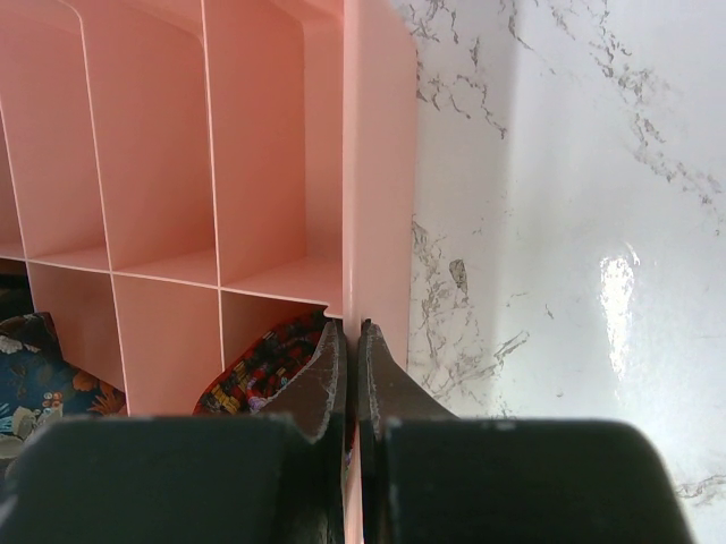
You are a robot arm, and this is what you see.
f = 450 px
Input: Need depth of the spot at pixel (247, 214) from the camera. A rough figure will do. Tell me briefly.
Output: Roughly 7 inches from the viewpoint.
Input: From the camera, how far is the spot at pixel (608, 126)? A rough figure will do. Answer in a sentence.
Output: I'd estimate 6 inches.
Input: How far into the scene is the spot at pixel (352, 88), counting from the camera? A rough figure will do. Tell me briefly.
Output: Depth: 5 inches.
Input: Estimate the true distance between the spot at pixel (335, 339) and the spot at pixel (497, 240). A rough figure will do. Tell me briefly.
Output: Best guess: 4 inches.
